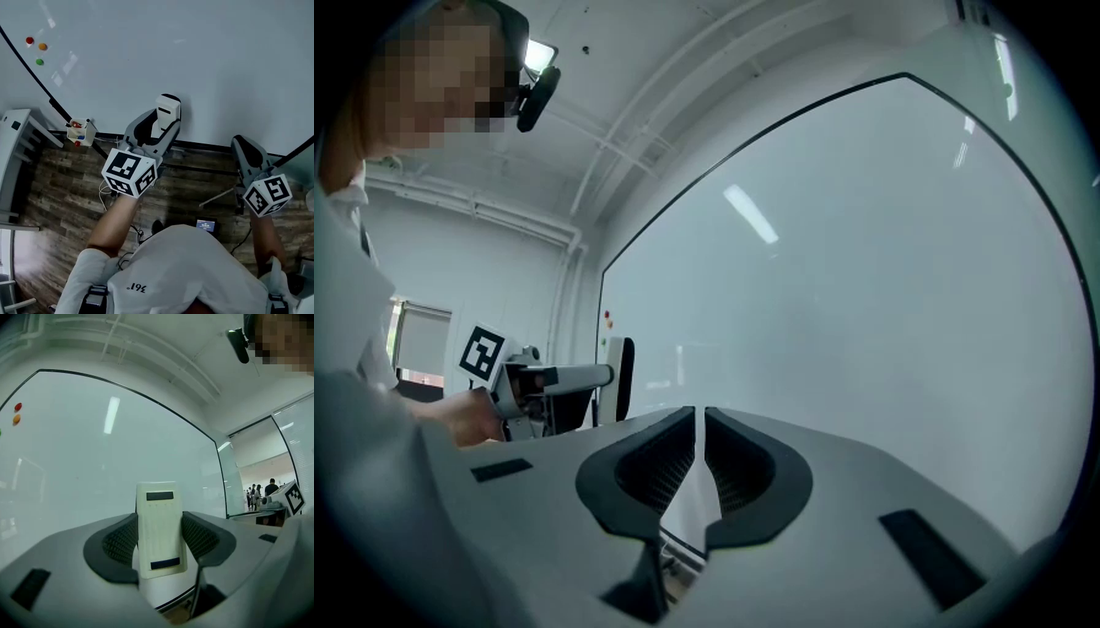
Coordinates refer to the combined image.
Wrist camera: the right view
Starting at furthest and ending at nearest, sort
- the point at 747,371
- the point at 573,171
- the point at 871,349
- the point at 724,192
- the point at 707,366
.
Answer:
the point at 573,171, the point at 724,192, the point at 707,366, the point at 747,371, the point at 871,349

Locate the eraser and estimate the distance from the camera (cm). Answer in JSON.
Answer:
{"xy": [619, 378], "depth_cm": 20.5}

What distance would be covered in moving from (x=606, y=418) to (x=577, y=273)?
2.36m

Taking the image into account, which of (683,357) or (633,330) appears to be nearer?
(683,357)

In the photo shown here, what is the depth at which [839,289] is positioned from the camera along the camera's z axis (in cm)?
19.1

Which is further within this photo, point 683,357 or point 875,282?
point 683,357

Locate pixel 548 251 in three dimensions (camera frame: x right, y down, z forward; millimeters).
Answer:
(-1874, -737, 1748)

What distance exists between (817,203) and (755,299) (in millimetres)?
169

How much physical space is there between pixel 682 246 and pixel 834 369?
1.215 ft

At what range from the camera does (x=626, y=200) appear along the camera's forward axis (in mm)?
1957

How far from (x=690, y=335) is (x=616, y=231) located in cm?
212.0

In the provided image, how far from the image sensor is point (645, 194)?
1590mm

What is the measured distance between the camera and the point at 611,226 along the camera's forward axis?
83.08 inches

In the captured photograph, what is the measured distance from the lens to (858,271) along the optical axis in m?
0.18

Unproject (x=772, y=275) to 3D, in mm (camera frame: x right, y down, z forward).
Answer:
(95, -55, 253)

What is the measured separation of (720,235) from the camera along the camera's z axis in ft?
1.09

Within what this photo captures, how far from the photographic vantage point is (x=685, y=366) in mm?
339

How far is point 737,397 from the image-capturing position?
10.09 inches
